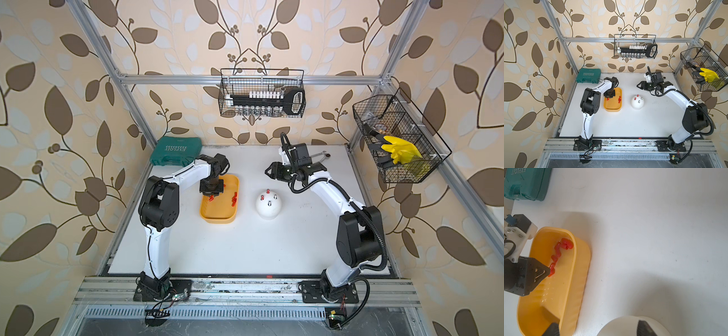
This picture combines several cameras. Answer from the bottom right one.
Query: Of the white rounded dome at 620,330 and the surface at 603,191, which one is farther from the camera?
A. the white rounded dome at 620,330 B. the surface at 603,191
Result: B
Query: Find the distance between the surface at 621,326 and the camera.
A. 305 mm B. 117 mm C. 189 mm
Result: C
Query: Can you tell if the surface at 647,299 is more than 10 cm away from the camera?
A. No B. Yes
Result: B
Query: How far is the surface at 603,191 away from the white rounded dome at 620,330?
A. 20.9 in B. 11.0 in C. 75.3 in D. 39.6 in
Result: B
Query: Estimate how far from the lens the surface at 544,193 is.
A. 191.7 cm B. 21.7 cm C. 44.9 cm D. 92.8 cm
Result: C
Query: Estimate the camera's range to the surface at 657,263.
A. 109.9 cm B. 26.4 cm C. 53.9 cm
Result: B
